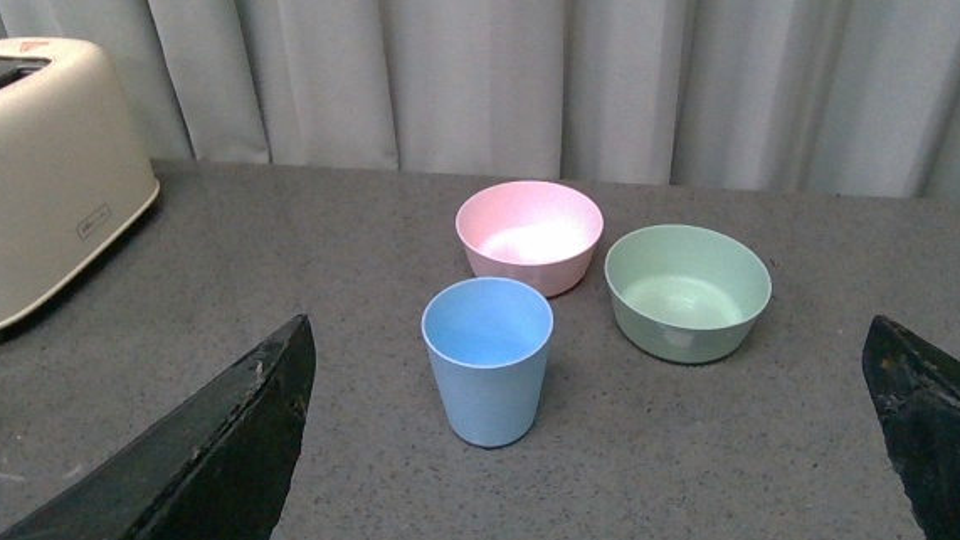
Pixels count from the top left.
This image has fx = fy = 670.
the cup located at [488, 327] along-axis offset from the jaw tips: 25.5 cm
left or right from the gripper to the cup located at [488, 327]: left
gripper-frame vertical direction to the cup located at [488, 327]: down
